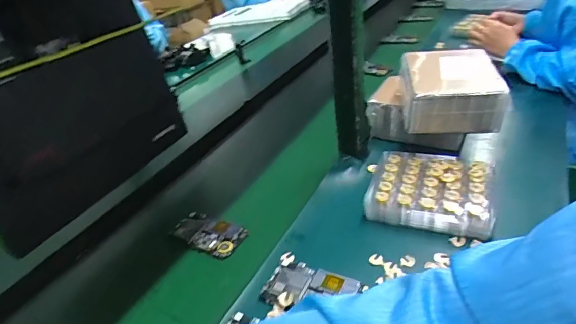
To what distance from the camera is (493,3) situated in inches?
58.01

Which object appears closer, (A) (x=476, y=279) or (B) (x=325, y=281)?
(A) (x=476, y=279)

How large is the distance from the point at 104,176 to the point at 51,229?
0.362ft

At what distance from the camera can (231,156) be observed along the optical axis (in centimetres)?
122.8

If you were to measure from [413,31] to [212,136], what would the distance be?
3.048 feet

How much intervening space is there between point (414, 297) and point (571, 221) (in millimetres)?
108

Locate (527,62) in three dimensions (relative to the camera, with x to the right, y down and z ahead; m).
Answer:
(0.553, -0.229, 0.931)

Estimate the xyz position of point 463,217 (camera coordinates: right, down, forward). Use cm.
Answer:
(24.0, 7.6, 55.0)

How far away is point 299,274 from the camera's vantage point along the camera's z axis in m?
0.527

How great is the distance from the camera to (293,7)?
1774 mm

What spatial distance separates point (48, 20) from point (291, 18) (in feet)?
4.695

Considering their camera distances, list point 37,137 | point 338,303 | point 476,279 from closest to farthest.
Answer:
1. point 476,279
2. point 338,303
3. point 37,137

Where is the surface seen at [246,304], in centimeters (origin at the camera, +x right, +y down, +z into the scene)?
(-5.2, 17.6, 50.1)

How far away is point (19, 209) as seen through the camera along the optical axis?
22.00 inches

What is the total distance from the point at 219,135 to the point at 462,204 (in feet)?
2.525

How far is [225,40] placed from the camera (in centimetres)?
207.0

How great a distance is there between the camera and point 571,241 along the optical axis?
0.753ft

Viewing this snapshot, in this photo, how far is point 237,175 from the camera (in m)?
1.250

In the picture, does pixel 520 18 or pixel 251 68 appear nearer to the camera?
pixel 520 18

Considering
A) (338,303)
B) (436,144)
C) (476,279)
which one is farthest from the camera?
(436,144)

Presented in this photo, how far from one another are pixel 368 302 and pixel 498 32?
38.67 inches

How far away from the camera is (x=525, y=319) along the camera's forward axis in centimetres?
23.2
